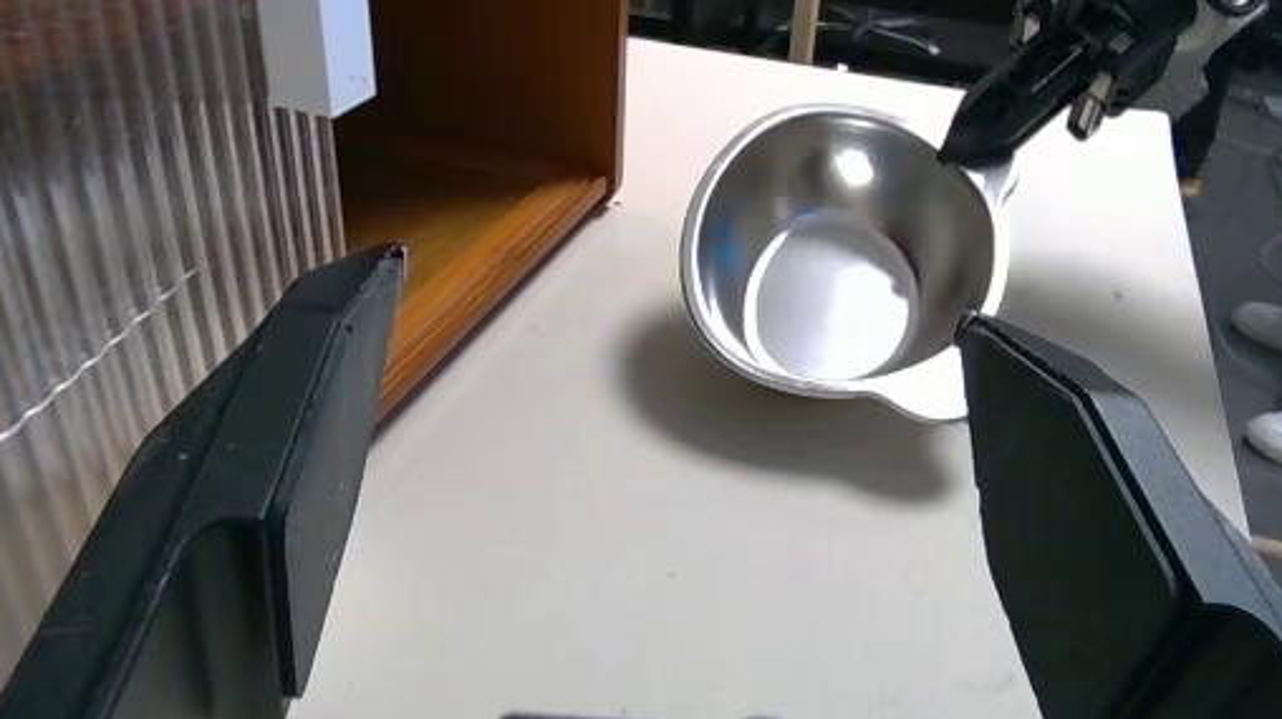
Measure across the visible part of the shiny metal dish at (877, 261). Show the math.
Real size ≈ 11.8 cm
Endpoints: (687, 219), (1000, 289)
Apparent size = √((1000 - 687)² + (289 - 219)²) = 321 px
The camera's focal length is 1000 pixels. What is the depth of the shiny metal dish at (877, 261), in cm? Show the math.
Depth = focal length × real size / apparent size = 1000 × 11.8 / 321 = 36.8 cm
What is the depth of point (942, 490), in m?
0.336
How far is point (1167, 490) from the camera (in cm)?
7.6
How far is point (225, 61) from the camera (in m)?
0.229
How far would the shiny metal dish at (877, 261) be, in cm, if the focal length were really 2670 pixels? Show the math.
Depth = focal length × real size / apparent size = 2670 × 11.8 / 321 = 98.1 cm
